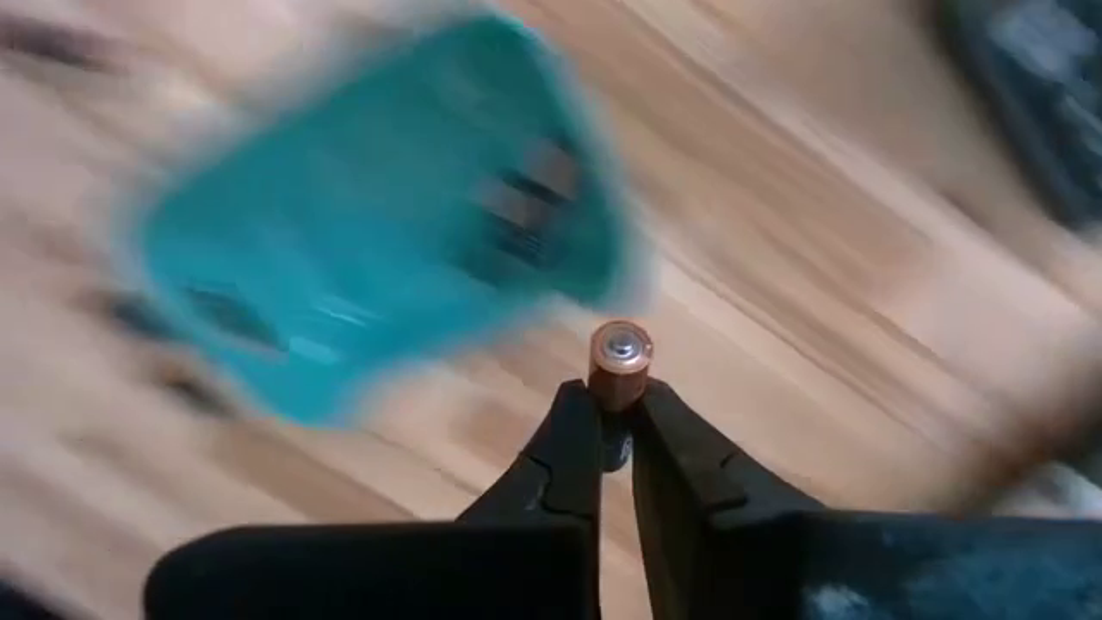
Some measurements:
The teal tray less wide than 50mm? No
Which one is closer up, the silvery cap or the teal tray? silvery cap
